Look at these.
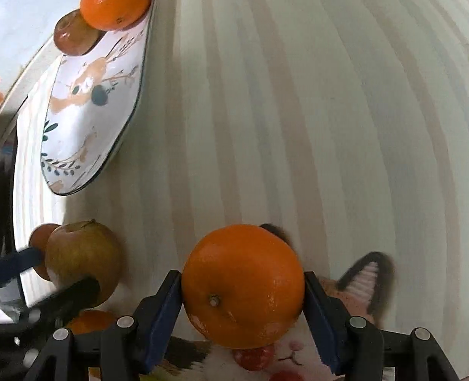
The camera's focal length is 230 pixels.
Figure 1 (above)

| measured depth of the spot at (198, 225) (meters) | 0.14 |
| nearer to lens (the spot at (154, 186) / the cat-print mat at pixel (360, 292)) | cat-print mat at pixel (360, 292) |
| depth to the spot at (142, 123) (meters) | 0.17 |
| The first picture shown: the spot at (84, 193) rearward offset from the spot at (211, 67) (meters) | 0.03 |
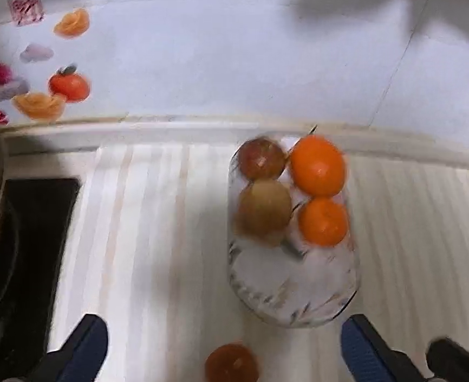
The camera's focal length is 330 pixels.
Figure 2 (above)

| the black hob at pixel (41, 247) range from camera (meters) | 0.38 |
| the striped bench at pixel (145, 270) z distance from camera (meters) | 0.38 |
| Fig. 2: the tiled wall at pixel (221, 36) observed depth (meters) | 0.36 |
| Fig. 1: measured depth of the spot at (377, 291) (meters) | 0.10 |
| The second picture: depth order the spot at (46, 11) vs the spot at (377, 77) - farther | spot at (377, 77) |
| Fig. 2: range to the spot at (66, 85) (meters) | 0.40 |
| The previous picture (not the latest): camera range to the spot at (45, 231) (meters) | 0.15 |
